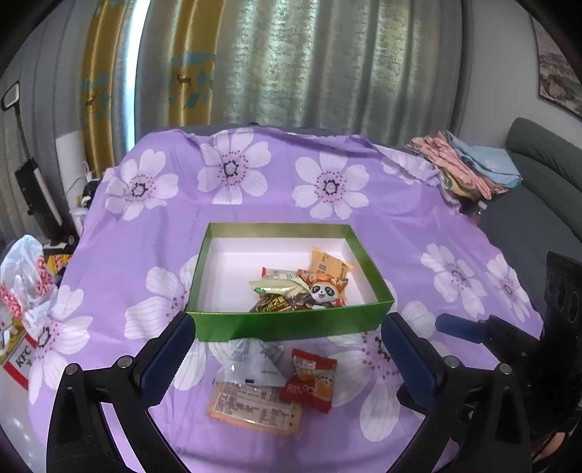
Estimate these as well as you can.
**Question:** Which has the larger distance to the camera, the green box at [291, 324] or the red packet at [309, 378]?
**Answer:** The green box

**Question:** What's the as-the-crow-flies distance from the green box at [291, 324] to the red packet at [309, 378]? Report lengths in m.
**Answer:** 0.072 meters

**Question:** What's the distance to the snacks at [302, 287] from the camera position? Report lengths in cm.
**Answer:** 28.8 centimeters

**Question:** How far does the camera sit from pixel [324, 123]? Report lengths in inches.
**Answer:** 38.8 inches

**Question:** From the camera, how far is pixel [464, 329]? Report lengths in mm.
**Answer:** 144 millimeters

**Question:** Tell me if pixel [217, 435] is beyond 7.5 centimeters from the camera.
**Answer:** Yep

